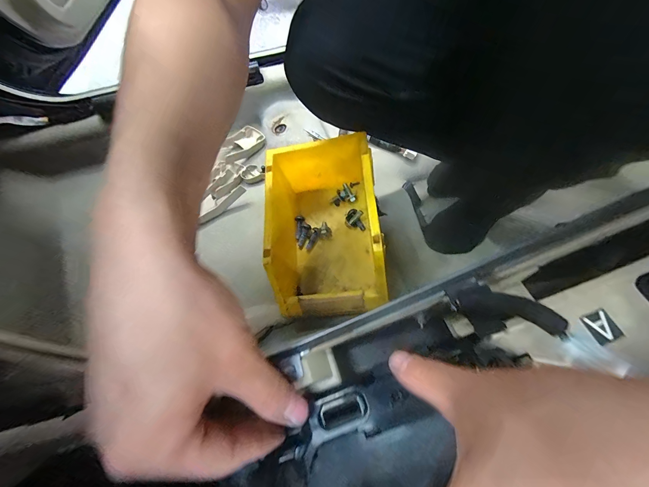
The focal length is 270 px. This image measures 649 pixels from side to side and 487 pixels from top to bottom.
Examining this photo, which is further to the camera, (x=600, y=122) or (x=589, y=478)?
(x=600, y=122)

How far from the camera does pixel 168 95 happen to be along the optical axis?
167 millimetres

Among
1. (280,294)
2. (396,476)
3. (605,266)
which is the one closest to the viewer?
(396,476)

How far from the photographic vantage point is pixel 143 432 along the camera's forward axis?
4.20 inches

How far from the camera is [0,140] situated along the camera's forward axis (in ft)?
1.724

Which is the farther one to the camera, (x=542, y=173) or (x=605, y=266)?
(x=542, y=173)

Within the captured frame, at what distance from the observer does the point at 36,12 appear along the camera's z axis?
49.1 centimetres

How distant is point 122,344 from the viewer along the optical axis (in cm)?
10.9

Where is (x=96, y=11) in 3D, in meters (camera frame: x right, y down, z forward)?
(-0.549, -0.560, 0.662)

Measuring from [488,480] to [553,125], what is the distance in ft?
1.744

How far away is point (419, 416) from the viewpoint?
161mm

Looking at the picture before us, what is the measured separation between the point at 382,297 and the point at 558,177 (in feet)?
1.156

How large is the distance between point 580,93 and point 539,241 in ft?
1.320

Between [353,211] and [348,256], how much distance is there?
7.6cm

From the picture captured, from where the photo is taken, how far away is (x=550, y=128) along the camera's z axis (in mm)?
438

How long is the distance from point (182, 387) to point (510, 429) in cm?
12.6

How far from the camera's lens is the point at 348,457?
160 mm

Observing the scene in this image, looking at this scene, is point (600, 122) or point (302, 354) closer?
point (302, 354)

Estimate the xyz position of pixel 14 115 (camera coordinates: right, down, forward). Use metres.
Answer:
(-0.583, -0.241, 0.517)

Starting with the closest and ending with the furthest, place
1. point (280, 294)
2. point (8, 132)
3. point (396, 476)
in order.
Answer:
point (396, 476) < point (280, 294) < point (8, 132)

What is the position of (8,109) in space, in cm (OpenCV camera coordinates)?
(-58.7, -25.0, 51.0)

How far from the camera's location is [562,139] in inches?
17.00

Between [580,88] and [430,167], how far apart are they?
9.90 inches
